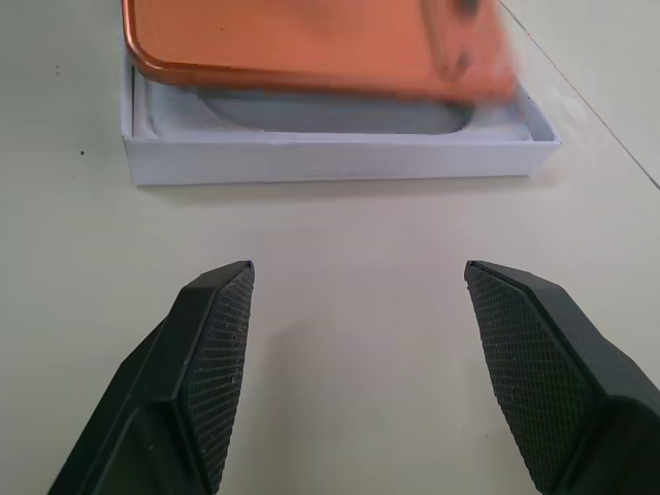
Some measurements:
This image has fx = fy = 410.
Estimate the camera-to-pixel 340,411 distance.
4.2 inches
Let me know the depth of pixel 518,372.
3.0 inches
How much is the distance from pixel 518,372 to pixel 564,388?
0.5 inches
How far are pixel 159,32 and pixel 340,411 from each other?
5.0 inches
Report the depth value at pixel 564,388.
2.5 inches
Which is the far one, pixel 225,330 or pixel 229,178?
pixel 229,178
